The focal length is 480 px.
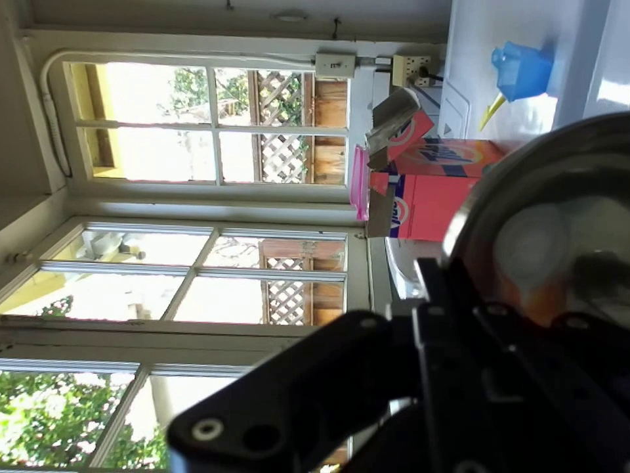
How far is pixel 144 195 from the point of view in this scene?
1588mm

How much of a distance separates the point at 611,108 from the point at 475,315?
0.42m

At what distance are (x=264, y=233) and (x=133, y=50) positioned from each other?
639 millimetres

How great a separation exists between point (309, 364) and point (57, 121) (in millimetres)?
1641

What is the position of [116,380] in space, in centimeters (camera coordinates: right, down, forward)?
(-39.4, 28.8, 99.1)

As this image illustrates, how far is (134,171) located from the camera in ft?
5.49

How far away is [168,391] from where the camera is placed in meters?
1.00

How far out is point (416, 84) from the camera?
1419mm

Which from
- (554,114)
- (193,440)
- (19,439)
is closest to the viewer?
(193,440)

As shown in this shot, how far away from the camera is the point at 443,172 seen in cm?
66.6

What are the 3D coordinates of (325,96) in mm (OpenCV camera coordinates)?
(65, -805, 2786)

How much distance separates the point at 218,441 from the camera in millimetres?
84

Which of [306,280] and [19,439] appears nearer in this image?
[19,439]

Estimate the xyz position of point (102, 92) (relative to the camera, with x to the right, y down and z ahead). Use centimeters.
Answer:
(-67.2, -45.5, 158.3)

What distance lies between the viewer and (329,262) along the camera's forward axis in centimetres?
151.7

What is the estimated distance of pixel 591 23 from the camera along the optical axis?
1.668 feet

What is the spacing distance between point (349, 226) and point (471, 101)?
0.67m

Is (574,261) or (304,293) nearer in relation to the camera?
(574,261)

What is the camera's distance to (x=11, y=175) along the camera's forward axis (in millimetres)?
1469

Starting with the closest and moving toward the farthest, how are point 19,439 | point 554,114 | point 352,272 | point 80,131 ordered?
point 554,114 → point 19,439 → point 352,272 → point 80,131

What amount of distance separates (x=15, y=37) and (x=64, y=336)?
83.5 cm

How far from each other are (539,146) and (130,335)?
3.401 feet

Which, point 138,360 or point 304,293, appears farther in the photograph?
point 304,293
